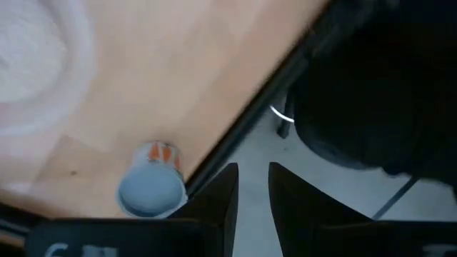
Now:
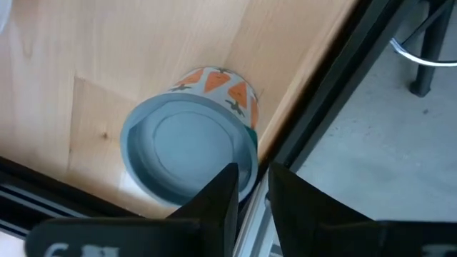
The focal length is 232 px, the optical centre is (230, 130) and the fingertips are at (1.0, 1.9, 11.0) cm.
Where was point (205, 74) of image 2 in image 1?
[159, 150]
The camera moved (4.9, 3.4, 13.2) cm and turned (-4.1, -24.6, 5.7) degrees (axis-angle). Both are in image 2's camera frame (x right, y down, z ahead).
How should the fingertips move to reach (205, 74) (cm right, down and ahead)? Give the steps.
In image 1: (159, 150)
Lens distortion: small
With the camera's turn undone = (159, 150) rotated by (4.1, 24.6, -5.7) degrees = (262, 135)
Parallax in y = 135 - 74 = 61 px
Pixels from centre = 135 - 130 = 5 px
Depth = (focal length · move down - pixels from centre · move ahead) / parallax = (232 · 3.4 - 5 · 13.2) / 61 = (788.8 - 66) / 61 = 722.8 / 61 = 11.8 cm
Right of the camera = (x - centre x) · depth / focal length = (205 - 230) · 11.8 / 232 = -1.3 cm
Down from the camera = (y - centre y) · depth / focal length = (74 - 130) · 11.8 / 232 = -2.8 cm
Offset = (right, down, depth) - fingertips = (-1.3, -2.8, 11.8) - (1.0, 1.9, 11.0) = (-2.3, -4.7, 0.8) cm
Between the fingers? no
